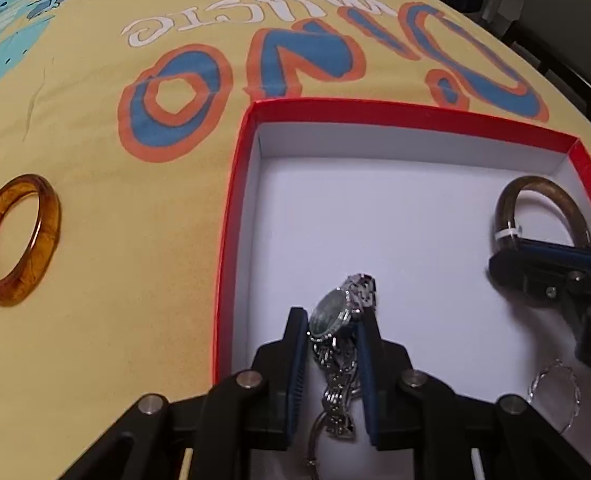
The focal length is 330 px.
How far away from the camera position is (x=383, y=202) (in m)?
0.16

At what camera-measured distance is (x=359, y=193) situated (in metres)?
0.16

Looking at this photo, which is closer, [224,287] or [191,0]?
[224,287]

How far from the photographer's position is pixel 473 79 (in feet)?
0.70

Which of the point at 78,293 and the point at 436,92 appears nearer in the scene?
the point at 78,293

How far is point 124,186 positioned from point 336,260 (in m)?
0.12

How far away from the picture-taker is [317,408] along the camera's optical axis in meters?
0.11

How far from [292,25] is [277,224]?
7.92 inches

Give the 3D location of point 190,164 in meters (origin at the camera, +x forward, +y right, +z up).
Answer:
(0.165, -0.057, 0.040)

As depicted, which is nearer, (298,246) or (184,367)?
(184,367)

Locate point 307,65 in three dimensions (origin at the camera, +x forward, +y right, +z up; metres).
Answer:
(0.203, 0.006, 0.120)

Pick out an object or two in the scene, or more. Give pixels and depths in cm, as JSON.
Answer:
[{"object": "silver watch", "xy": [331, 317], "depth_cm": 12.3}]

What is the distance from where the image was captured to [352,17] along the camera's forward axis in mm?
256

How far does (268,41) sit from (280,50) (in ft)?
0.06

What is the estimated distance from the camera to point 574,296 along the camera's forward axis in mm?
82

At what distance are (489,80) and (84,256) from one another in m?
0.32

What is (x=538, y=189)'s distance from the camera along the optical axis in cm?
15.1

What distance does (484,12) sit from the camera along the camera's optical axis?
1.15m
